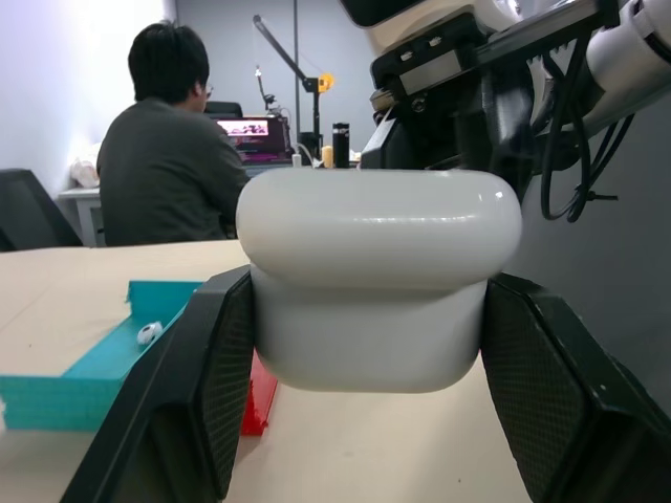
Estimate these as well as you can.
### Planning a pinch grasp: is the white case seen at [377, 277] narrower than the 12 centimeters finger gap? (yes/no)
yes

